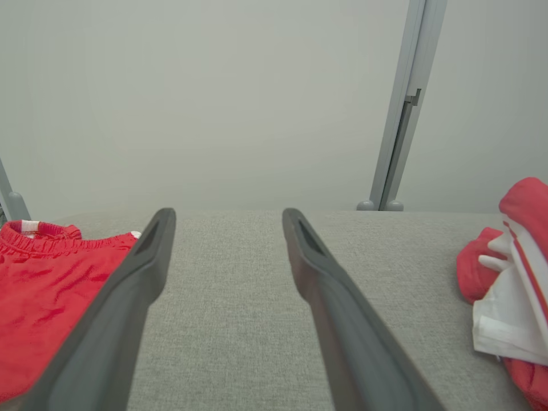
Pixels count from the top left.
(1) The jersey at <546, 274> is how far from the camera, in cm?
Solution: The jersey at <546, 274> lies at roughly 19.6 cm from the camera.
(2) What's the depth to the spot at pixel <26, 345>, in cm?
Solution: From the lens, the spot at pixel <26, 345> is about 17.7 cm away.
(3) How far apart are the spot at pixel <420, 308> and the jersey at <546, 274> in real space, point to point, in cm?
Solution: The straight-line distance between the spot at pixel <420, 308> and the jersey at <546, 274> is 8.9 cm.
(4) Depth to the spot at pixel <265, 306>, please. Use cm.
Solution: Seen from the camera, the spot at pixel <265, 306> lies at a depth of 24.6 cm.
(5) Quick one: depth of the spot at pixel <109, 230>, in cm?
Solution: The spot at pixel <109, 230> has a depth from the camera of 35.6 cm.
